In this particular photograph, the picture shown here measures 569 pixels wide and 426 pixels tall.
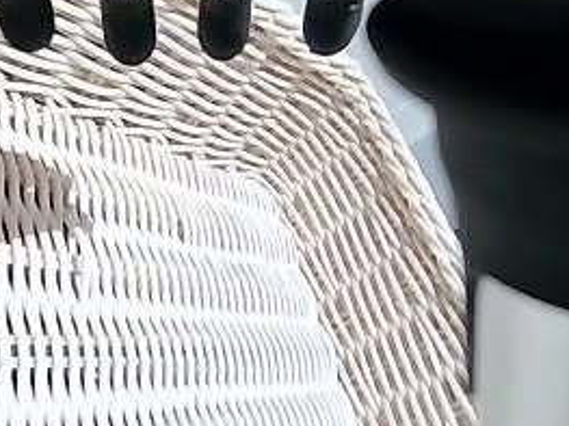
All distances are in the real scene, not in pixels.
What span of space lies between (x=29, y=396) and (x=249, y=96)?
0.531 ft

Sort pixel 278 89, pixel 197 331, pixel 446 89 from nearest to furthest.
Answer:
pixel 446 89, pixel 197 331, pixel 278 89

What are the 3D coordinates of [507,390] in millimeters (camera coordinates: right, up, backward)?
(22, -19, -76)

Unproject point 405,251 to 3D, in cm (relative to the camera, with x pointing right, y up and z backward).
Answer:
(5.0, -1.7, -30.6)

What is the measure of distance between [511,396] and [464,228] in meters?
0.019

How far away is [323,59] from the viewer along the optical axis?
0.285m

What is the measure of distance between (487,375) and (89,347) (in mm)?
127

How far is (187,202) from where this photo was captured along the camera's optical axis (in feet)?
0.846

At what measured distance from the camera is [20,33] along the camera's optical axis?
135 mm

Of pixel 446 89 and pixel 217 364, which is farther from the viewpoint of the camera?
pixel 217 364

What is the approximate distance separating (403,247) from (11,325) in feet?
0.617

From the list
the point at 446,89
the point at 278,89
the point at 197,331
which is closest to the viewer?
the point at 446,89

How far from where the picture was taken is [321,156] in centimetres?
32.1

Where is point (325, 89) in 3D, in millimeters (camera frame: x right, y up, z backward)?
(16, 53, -303)

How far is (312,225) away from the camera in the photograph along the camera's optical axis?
31.8cm

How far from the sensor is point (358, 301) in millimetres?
305

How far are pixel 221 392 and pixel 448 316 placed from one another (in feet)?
0.372

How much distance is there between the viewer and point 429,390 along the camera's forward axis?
287 millimetres

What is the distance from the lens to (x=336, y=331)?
304 mm

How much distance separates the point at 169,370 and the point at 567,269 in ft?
0.516

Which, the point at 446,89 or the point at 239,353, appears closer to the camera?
the point at 446,89

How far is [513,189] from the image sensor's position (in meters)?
0.064
